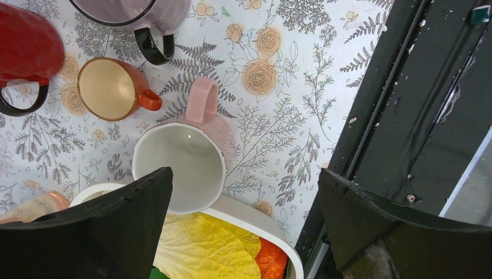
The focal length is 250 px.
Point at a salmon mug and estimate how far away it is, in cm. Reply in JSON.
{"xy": [187, 145], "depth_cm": 32.2}
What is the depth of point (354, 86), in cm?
28.4
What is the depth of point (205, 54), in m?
0.290
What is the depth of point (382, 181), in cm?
31.3
